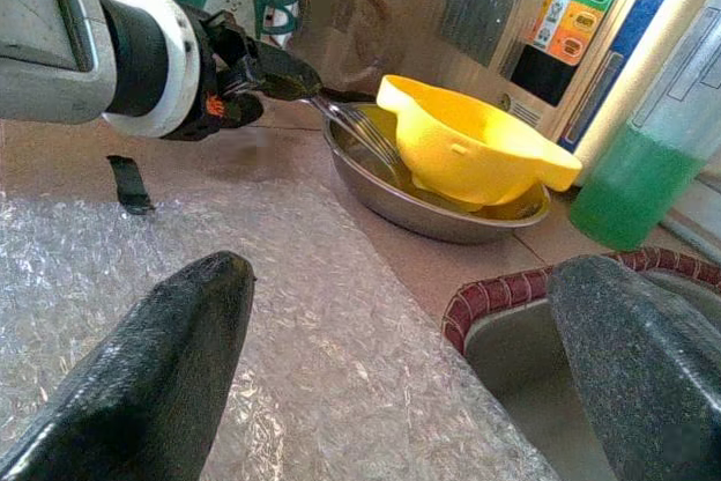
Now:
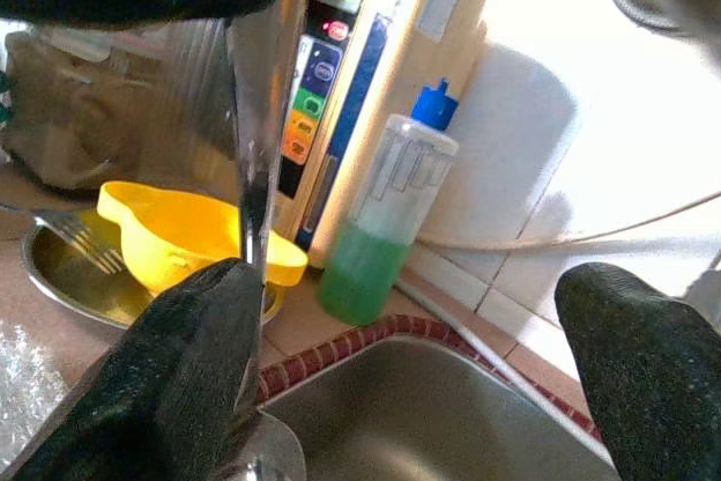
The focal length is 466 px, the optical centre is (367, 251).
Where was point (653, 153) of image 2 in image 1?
out of view
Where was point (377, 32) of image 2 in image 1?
out of view
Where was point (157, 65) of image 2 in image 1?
out of view
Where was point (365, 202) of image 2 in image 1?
[659, 104]
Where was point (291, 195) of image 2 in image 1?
[554, 102]
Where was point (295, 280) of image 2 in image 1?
[566, 184]
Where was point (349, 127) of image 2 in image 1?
[647, 15]
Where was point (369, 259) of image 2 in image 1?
[649, 173]
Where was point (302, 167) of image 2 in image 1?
[573, 68]
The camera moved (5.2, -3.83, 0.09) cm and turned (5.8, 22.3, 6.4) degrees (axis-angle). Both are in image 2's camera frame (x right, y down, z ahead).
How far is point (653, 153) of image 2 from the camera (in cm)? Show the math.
In image 1: out of view, so can't triangulate
Depth by eye ≈ 42.1 cm
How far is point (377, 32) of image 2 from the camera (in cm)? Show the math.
In image 1: out of view, so can't triangulate
Depth by eye ≈ 35.1 cm
